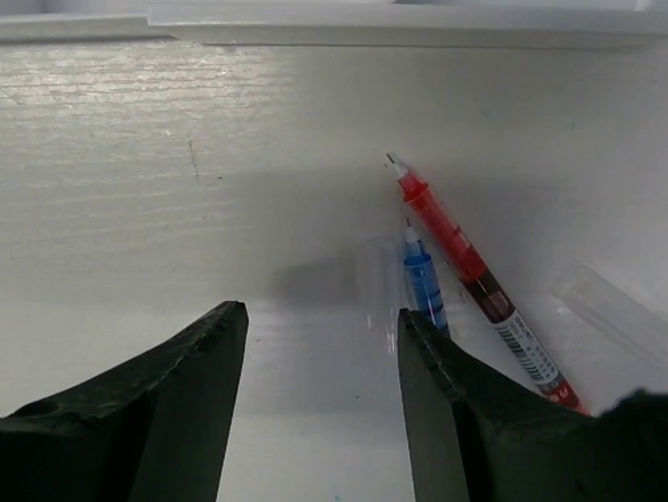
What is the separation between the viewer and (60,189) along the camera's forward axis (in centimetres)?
16.3

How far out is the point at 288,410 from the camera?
18.8 cm

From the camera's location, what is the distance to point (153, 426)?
8.0 cm

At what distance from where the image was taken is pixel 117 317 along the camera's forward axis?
17.6cm

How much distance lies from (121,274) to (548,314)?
144 millimetres

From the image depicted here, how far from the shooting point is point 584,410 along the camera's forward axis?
184 mm

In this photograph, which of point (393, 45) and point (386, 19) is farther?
point (393, 45)

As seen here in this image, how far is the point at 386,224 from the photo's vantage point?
0.168 metres

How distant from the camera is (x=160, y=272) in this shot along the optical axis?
6.75 inches

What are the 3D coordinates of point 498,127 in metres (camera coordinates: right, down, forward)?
(0.050, -0.038, 0.159)

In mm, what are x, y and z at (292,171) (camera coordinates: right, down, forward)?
(-13, -25, 162)

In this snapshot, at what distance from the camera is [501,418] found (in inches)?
2.70

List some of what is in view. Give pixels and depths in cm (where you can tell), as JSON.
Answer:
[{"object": "clear pen cap", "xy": [612, 310]}, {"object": "red pen", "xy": [479, 288], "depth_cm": 16.8}, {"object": "dark blue pen", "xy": [423, 285], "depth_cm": 16.9}]

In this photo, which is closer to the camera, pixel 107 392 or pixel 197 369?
pixel 107 392

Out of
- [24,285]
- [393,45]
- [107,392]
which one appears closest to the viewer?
[107,392]

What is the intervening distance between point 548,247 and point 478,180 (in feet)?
0.110

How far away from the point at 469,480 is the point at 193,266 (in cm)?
12.6

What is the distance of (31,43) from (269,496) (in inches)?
6.80
